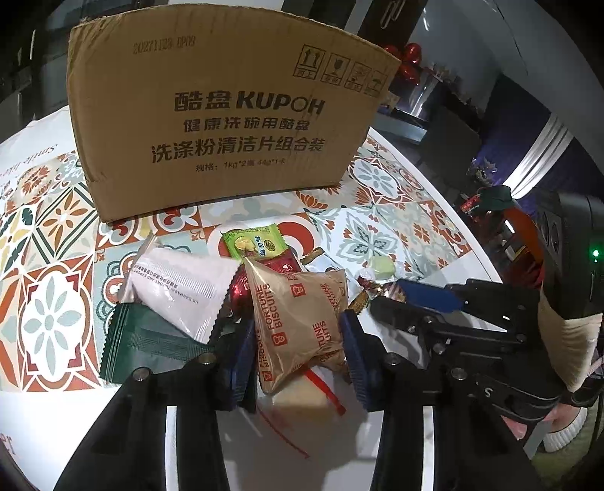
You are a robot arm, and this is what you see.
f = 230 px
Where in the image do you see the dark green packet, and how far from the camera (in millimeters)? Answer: [147, 343], 100 millimetres
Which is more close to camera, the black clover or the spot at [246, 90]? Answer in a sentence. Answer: I can't see the black clover here.
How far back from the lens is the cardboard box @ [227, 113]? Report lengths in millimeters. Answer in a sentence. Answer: The distance between the lens and the cardboard box @ [227, 113] is 120 millimetres.
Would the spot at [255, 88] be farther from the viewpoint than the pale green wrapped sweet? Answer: no
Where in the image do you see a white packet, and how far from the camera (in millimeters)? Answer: [181, 290], 108 millimetres
